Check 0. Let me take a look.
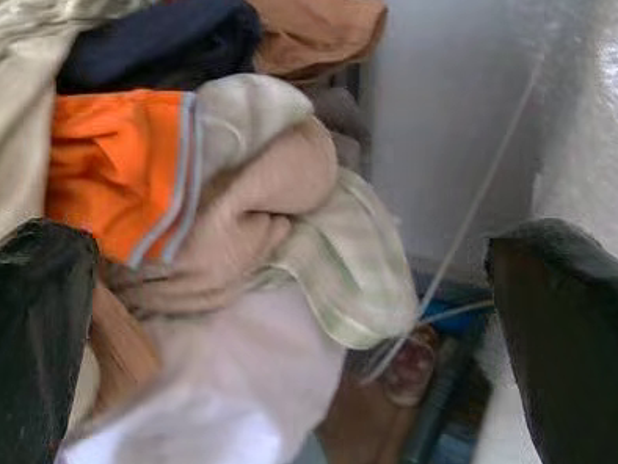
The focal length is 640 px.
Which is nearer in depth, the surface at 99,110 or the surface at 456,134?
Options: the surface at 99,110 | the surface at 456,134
the surface at 99,110
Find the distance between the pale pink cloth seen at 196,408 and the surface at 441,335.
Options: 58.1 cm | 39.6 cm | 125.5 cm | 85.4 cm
85.4 cm
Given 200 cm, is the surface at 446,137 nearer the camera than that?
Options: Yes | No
Yes
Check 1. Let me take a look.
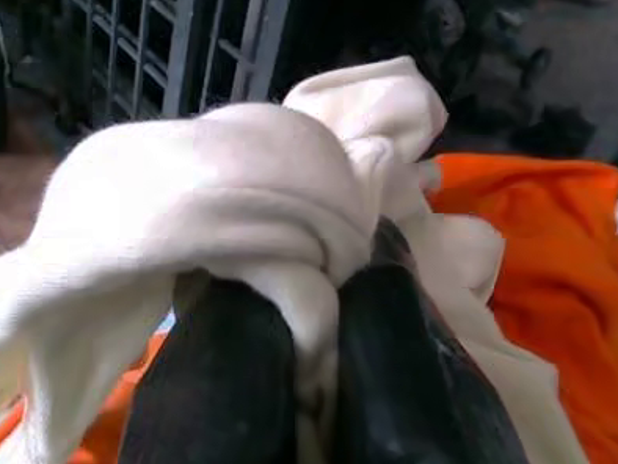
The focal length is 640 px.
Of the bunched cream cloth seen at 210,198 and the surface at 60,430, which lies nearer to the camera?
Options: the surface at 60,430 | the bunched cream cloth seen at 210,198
the bunched cream cloth seen at 210,198
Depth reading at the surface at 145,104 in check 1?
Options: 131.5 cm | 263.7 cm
131.5 cm
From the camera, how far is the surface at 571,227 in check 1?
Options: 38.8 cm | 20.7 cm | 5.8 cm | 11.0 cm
20.7 cm
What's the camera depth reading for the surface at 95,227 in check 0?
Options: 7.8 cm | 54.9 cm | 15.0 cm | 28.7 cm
28.7 cm
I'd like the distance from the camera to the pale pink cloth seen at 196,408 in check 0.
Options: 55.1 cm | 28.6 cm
28.6 cm
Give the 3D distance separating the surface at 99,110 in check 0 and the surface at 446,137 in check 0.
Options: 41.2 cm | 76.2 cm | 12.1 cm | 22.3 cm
76.2 cm
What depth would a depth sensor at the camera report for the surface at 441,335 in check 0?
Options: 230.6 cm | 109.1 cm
109.1 cm
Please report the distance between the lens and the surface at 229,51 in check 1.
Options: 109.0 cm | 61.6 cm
109.0 cm
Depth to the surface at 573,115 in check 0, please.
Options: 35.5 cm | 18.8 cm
35.5 cm
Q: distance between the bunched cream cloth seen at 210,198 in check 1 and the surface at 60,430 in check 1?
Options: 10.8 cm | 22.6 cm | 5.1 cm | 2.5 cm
5.1 cm
